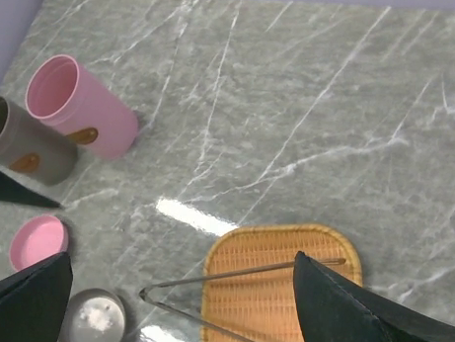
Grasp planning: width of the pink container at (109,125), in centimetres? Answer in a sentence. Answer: The pink container at (109,125) has a width of 9.6 centimetres.
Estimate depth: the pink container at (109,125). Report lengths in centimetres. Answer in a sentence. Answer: The camera is separated from the pink container at (109,125) by 62.3 centimetres.
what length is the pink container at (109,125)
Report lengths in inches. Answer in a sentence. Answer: The actual length of the pink container at (109,125) is close to 7.3 inches.
